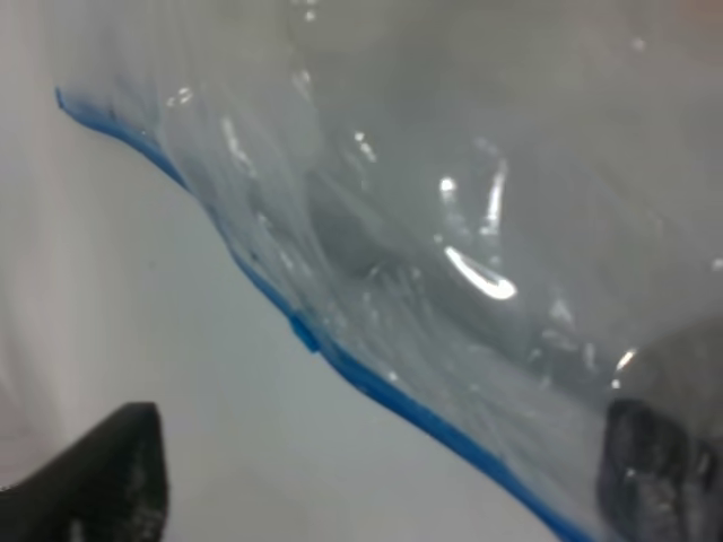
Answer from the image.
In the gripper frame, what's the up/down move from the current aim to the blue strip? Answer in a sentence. In the eye-in-hand camera, the up/down gap between the gripper's aim and the blue strip is 4.4 centimeters down.
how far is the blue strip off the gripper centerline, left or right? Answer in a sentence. The lateral shift required before the jaws line up with the blue strip is 4.2 centimeters to the right.
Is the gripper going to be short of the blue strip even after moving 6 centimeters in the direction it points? No.
